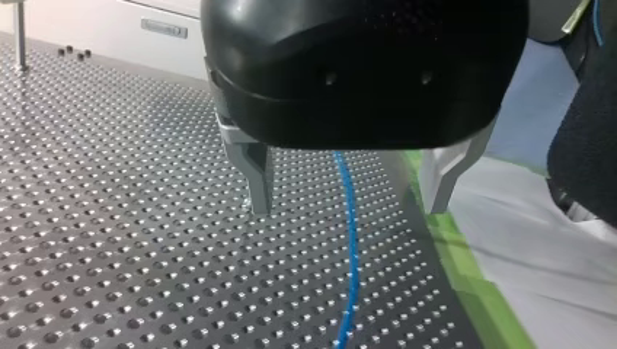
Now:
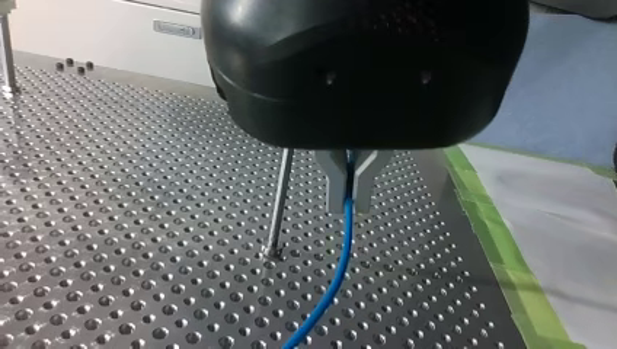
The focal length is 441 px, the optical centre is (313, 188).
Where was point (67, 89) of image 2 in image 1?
[70, 71]
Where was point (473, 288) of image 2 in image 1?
[412, 240]
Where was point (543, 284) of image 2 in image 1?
[470, 242]
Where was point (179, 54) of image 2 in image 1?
[165, 52]
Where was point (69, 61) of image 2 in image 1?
[68, 48]
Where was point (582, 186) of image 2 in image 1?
[518, 180]
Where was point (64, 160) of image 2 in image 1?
[74, 126]
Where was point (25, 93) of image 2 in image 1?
[34, 72]
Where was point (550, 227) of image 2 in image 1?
[484, 206]
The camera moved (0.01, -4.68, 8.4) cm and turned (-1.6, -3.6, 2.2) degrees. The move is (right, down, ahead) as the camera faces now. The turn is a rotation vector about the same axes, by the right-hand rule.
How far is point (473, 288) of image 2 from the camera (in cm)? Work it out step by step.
In image 1: (412, 240)
Lens distortion: small
With the camera's turn undone = (412, 240) rotated by (1.6, 3.6, -2.2) degrees = (443, 224)
Disparity in y = 224 - 288 = -64 px
Pixels from centre = 224 - 188 = 36 px
Depth = (focal length * move down - pixels from centre * move ahead) / disparity = (441 * (-4.68) - 36 * 8.4) / (-64) = (-2063.88 - 302.4) / (-64) = -2366.28 / (-64) = 37.0 cm
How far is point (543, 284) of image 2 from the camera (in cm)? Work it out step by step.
In image 1: (470, 242)
Lens distortion: small
With the camera's turn undone = (470, 242) rotated by (1.6, 3.6, -2.2) degrees = (503, 224)
Disparity in y = 224 - 284 = -60 px
Pixels from centre = 224 - 188 = 36 px
Depth = (focal length * move down - pixels from centre * move ahead) / disparity = (441 * (-4.68) - 36 * 8.4) / (-60) = (-2063.88 - 302.4) / (-60) = -2366.28 / (-60) = 39.4 cm
